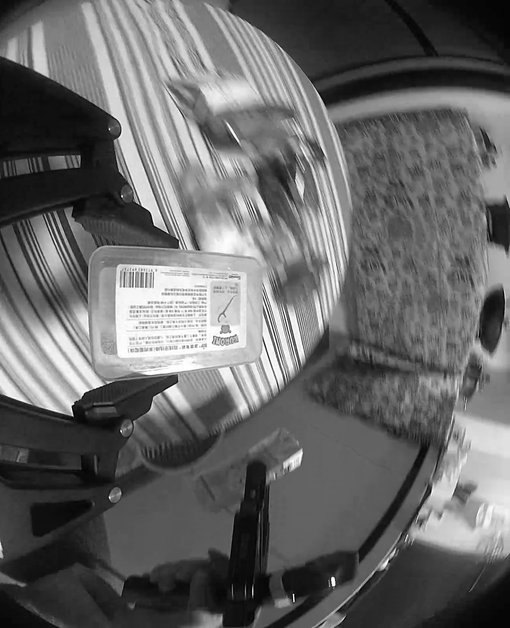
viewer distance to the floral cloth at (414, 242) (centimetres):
65.8
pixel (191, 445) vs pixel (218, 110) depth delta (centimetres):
41.5
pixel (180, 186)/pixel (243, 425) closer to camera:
pixel (180, 186)
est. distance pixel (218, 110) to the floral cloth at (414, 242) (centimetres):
79.5
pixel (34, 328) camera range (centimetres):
15.0
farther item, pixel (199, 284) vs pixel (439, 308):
pixel (439, 308)
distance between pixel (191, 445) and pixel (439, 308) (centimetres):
94.8
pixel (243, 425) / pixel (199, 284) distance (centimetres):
86.8
